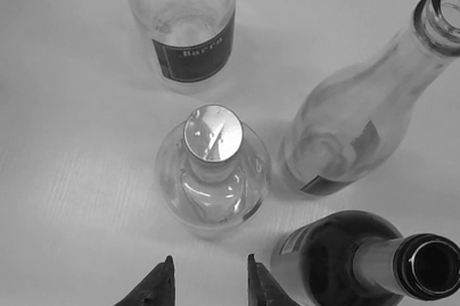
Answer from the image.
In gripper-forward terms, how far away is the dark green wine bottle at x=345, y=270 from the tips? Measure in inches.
Roughly 2.5 inches.

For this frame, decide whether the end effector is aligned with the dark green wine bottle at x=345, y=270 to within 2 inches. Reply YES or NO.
NO

